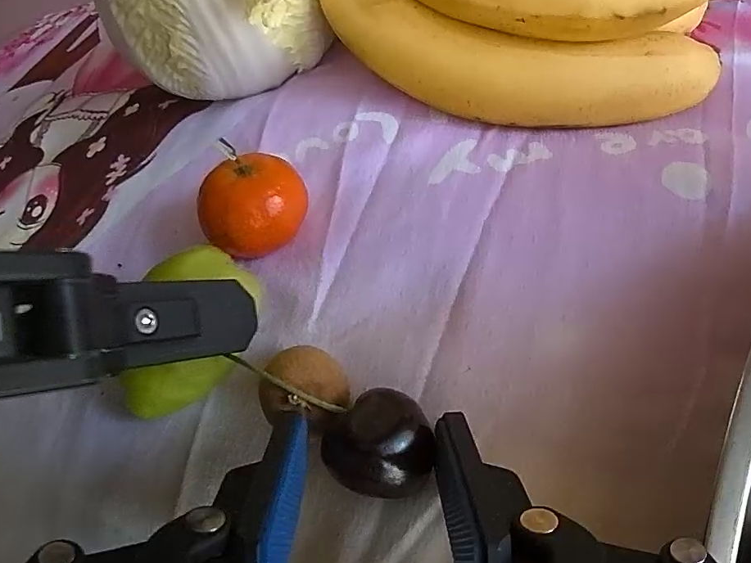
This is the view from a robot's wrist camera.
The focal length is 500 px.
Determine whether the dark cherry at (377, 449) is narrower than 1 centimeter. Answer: no
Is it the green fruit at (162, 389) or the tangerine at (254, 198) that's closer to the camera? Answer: green fruit
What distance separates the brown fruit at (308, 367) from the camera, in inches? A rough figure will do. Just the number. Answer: 5
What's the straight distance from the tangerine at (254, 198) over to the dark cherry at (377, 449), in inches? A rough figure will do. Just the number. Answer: 3
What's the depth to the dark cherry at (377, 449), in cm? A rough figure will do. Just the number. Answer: 11
